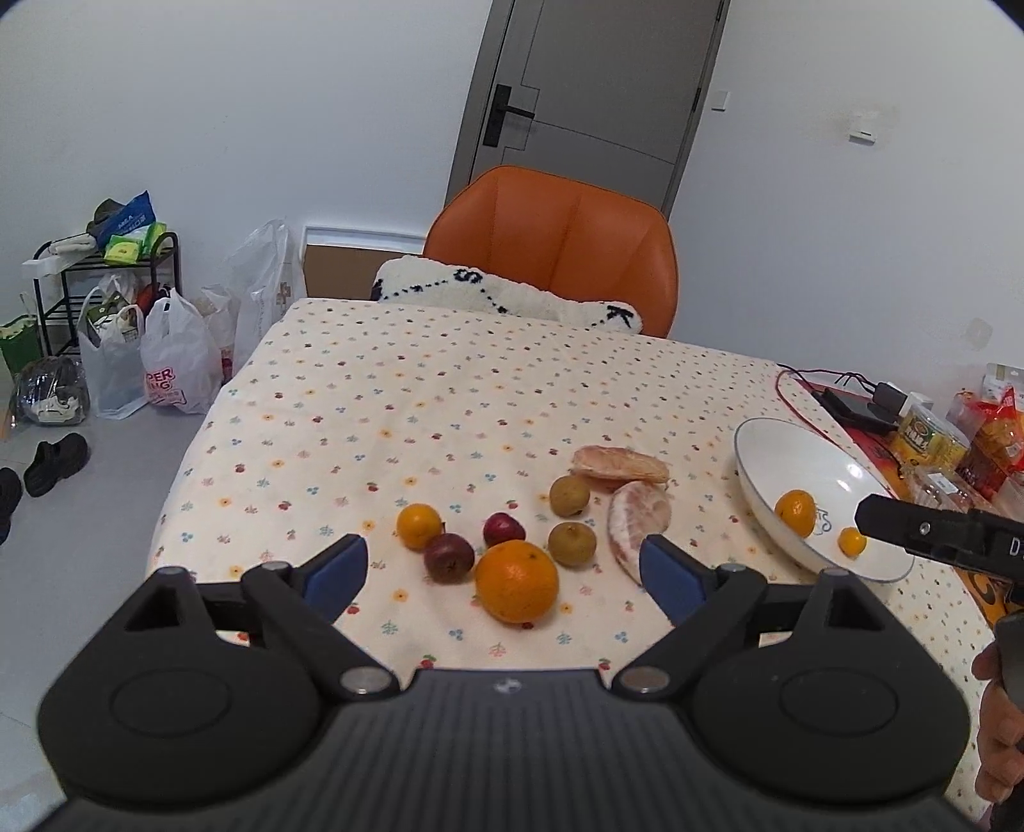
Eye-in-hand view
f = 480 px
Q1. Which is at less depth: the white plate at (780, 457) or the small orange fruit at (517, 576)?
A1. The small orange fruit.

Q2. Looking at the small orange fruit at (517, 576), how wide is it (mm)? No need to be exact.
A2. About 42 mm.

